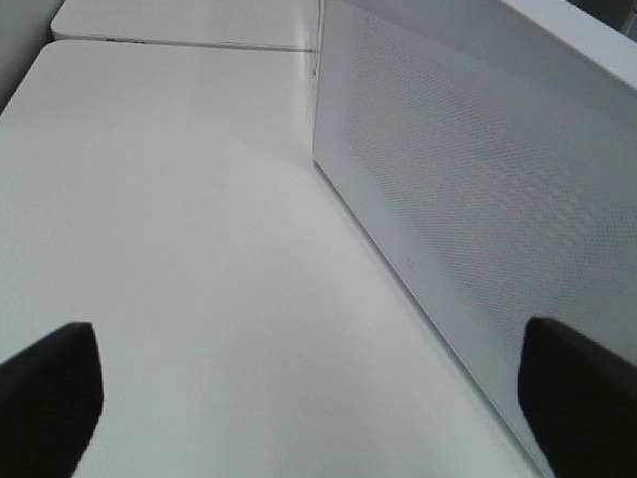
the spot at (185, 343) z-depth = 0.413 meters
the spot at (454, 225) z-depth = 0.359 meters
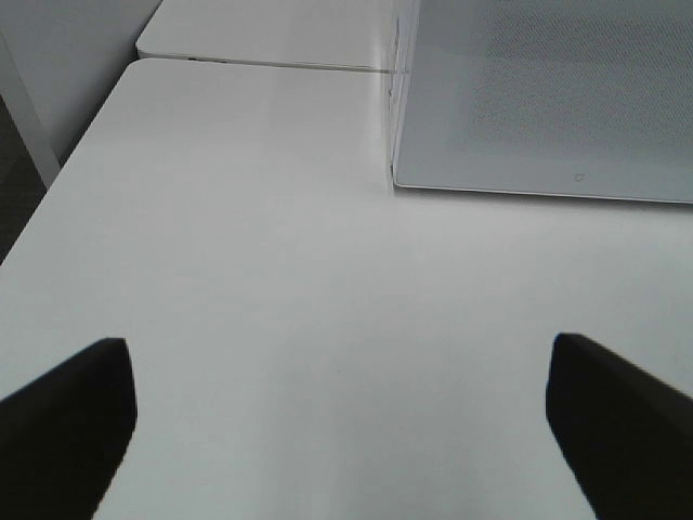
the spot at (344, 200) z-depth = 0.526 meters
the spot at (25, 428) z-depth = 0.082 meters
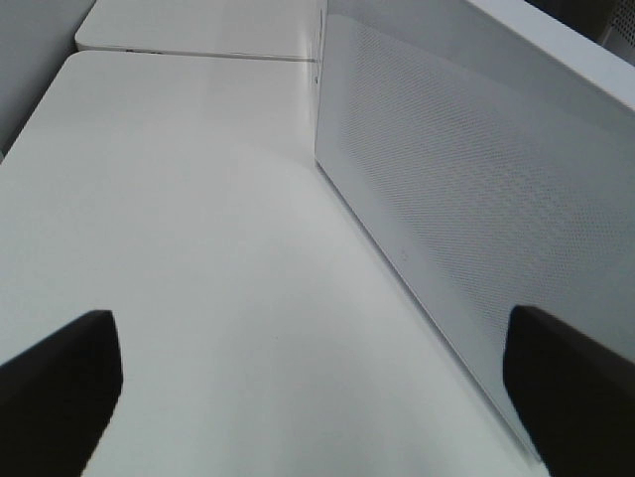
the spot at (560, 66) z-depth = 0.236 meters
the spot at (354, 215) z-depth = 0.505 meters
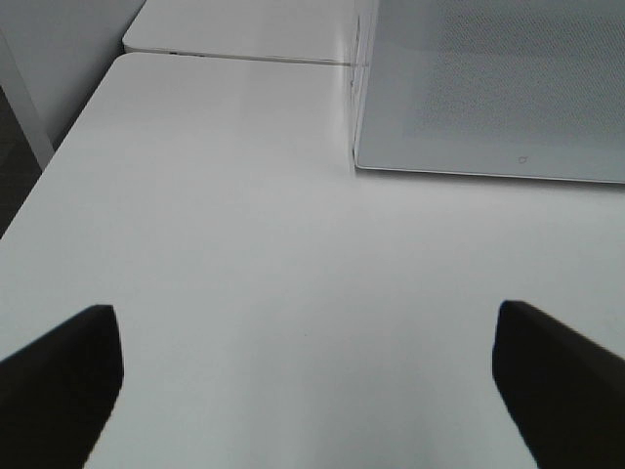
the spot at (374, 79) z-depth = 0.445 meters
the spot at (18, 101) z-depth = 0.566 meters
